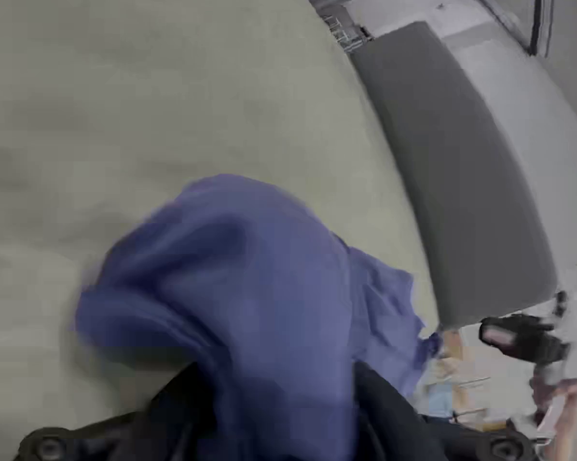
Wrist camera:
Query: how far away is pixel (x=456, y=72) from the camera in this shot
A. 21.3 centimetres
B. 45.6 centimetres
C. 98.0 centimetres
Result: C
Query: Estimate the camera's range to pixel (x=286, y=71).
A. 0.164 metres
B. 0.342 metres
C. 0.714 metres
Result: B
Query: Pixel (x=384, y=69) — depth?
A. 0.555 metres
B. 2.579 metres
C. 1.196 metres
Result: C
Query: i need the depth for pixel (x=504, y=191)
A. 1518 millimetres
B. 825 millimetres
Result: B
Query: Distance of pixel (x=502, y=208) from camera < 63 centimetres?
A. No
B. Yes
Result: A
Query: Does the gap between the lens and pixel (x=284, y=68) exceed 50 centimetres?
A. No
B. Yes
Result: A
